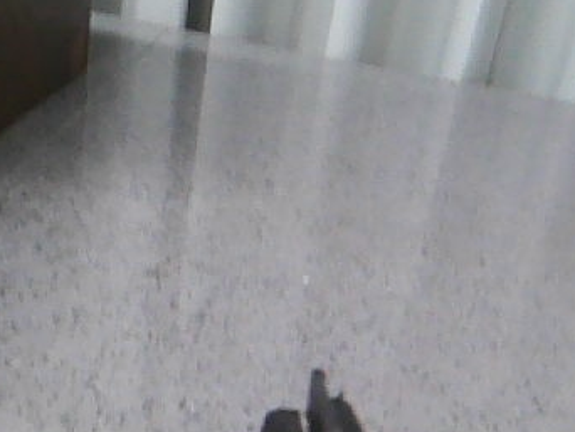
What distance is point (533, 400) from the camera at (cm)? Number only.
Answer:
30.5
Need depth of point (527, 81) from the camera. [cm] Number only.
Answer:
79.5
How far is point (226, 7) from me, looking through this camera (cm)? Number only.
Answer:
77.7
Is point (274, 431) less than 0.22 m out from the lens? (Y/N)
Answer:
Y.
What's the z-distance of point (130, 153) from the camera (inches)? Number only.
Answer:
18.3
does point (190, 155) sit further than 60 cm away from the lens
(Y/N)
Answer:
N.
